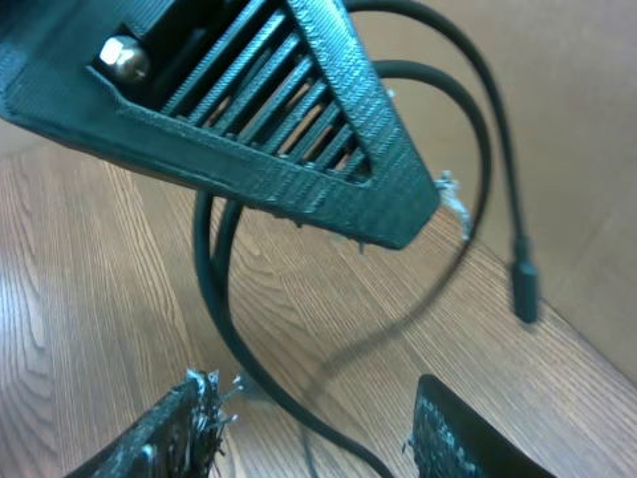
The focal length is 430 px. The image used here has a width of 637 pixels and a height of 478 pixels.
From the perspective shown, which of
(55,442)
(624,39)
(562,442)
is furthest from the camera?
(55,442)

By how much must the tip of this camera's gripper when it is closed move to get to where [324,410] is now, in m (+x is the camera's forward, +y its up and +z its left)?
(0.347, -0.142, -0.006)

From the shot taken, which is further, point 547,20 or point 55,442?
point 55,442

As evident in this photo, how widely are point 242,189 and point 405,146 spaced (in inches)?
1.30

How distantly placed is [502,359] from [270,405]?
253mm

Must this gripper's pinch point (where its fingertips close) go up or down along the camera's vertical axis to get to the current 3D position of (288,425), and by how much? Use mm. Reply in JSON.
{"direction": "down", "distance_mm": 155}

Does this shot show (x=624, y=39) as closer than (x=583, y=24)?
Yes

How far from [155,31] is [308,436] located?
0.42 meters

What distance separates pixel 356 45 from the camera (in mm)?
82

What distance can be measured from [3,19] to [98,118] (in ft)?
0.07

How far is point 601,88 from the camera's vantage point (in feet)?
1.12

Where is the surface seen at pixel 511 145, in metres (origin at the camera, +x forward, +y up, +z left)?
(0.451, 0.099, -0.204)

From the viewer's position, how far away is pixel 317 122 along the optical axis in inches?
3.35

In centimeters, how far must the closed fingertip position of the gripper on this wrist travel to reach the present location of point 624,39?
36.0

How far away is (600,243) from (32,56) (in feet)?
1.50

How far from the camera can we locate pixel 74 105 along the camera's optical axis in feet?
0.24

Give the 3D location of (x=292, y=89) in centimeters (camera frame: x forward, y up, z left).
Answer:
(8.4, 2.9, 0.5)

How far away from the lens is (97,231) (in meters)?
0.64

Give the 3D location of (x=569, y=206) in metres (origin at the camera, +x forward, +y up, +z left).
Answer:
(0.416, 0.032, -0.246)

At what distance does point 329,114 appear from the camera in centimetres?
8.5

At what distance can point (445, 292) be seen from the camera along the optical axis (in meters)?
0.52

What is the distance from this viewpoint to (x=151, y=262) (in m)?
0.59

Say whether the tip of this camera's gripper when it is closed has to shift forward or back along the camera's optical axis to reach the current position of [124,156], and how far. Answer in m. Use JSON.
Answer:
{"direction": "back", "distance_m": 0.019}

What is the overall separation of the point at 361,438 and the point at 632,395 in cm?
27.4

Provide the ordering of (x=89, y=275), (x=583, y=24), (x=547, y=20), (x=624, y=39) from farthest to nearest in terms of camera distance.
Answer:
(x=89, y=275)
(x=547, y=20)
(x=583, y=24)
(x=624, y=39)

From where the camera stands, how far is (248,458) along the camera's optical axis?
41.9 centimetres

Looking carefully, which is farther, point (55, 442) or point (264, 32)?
point (55, 442)
